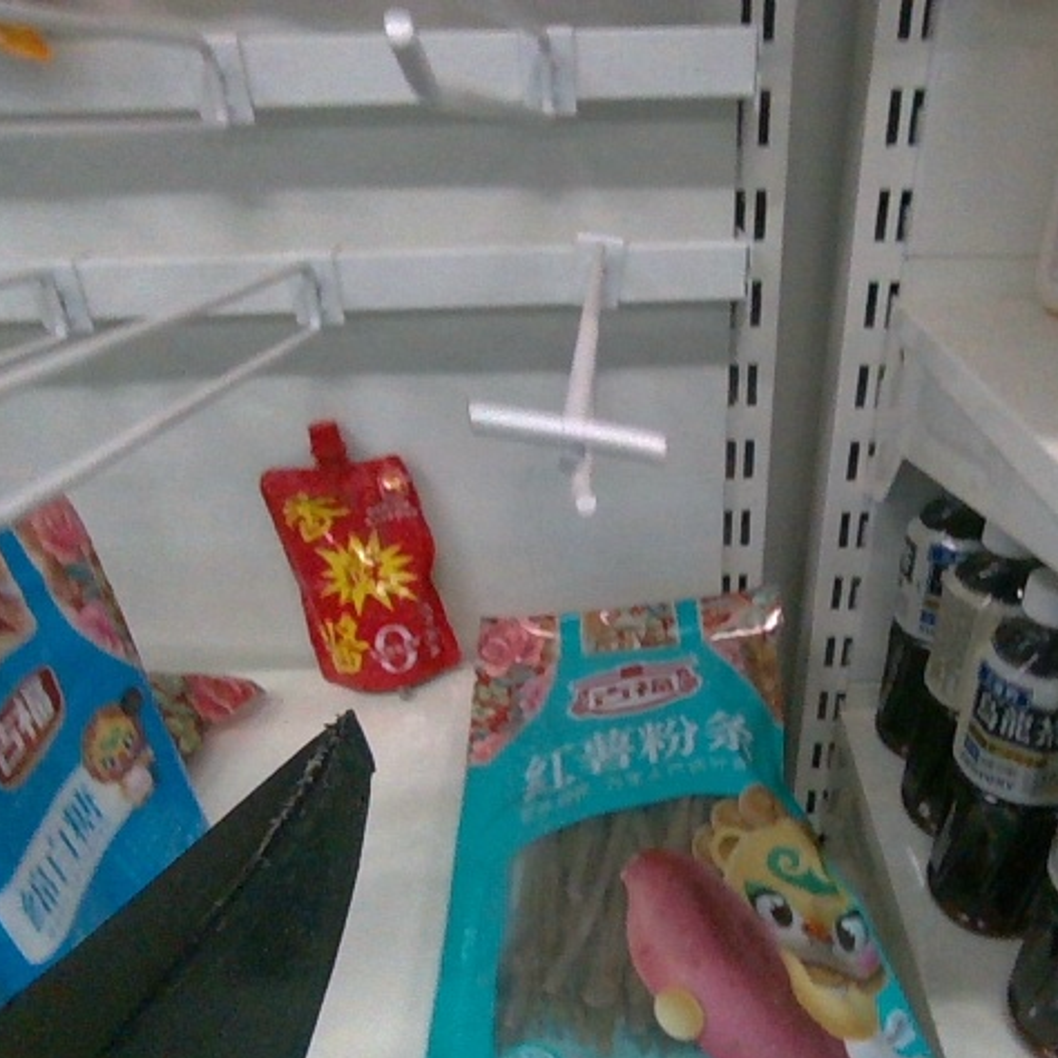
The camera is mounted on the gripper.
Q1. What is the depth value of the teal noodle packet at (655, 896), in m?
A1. 0.385

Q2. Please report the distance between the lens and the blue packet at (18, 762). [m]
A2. 0.302

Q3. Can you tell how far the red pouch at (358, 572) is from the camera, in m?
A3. 0.555

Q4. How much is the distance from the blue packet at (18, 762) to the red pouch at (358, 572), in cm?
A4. 26.2

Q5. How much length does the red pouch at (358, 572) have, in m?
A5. 0.174

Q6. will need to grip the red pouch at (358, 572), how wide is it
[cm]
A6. 8.8

